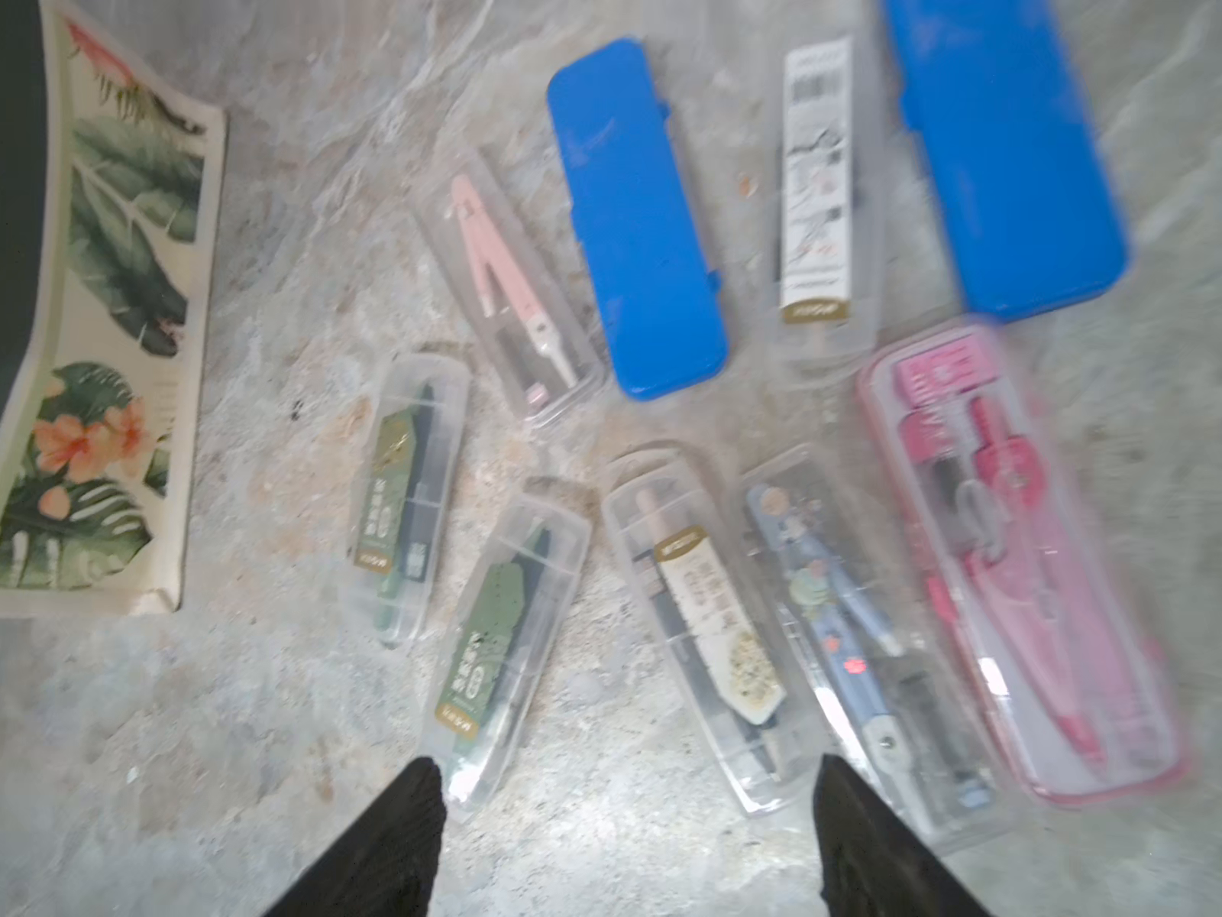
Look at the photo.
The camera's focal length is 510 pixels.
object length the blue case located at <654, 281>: 16.0 cm.
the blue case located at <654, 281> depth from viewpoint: 22.4 cm.
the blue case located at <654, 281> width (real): 5.2 cm.
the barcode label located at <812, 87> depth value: 21.9 cm.
